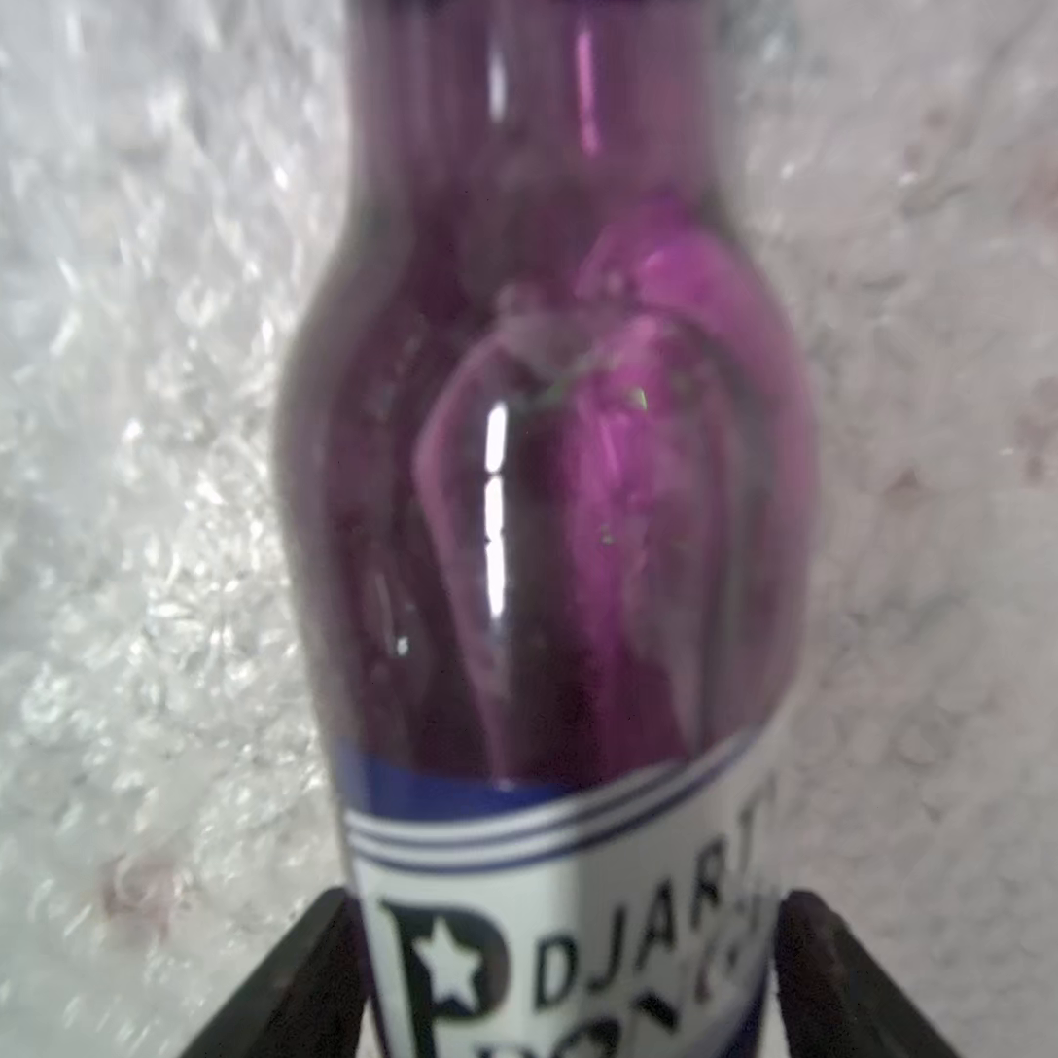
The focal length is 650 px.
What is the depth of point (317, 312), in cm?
8.8
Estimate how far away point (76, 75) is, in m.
0.076
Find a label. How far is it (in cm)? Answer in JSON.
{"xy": [522, 1056], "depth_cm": 6.6}
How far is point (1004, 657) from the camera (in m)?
0.127
